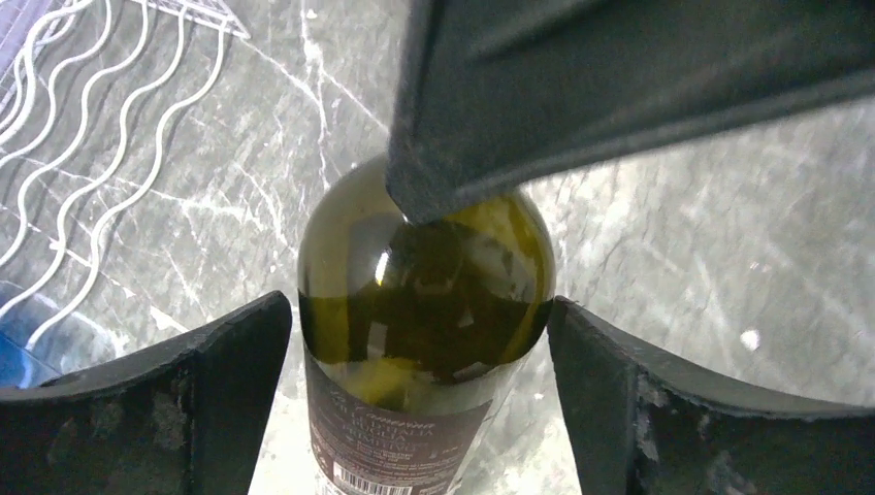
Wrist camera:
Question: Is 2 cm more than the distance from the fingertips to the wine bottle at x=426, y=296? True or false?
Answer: false

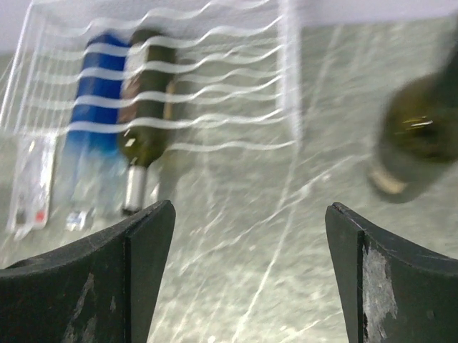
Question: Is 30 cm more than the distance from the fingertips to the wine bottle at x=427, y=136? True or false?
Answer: true

